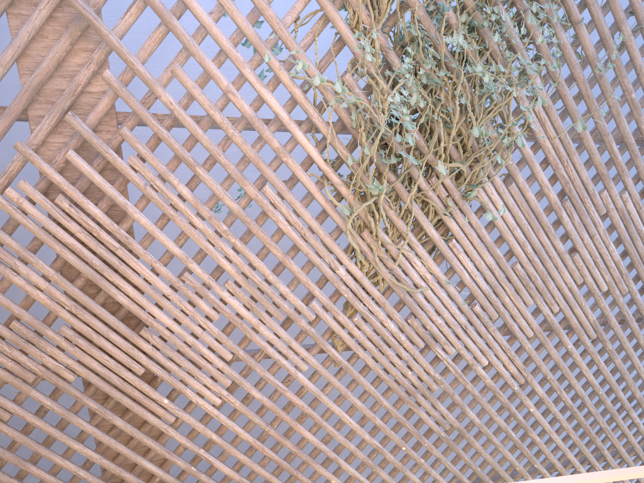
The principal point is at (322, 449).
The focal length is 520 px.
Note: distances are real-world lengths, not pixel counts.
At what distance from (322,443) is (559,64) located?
1632 mm

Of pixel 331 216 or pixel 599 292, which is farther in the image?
pixel 599 292

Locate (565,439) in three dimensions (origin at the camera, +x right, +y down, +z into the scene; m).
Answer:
(1.28, -0.05, 2.73)

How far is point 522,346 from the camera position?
2.35 metres

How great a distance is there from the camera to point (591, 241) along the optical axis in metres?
2.24

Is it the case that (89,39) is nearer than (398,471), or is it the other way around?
(89,39)

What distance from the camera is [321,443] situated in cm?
217

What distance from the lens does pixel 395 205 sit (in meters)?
1.96

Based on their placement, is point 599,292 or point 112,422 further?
point 599,292

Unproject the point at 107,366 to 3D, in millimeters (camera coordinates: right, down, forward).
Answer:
(-736, -285, 1774)

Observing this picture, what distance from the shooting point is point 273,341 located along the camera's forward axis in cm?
193

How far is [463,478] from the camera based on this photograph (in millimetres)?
2513

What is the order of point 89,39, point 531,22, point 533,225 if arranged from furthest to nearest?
1. point 533,225
2. point 531,22
3. point 89,39

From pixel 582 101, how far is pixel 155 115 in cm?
294

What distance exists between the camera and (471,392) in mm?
2335

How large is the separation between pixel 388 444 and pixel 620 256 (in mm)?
1954

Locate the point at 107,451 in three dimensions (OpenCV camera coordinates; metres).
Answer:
(-0.82, 0.01, 1.97)

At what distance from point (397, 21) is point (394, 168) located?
0.42 meters

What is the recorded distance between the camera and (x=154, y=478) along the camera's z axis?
6.71ft

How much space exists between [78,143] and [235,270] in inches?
22.8

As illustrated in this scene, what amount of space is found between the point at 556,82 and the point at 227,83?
3.96ft

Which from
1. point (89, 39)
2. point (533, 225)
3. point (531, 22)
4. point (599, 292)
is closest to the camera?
point (89, 39)

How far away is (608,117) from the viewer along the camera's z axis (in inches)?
82.9
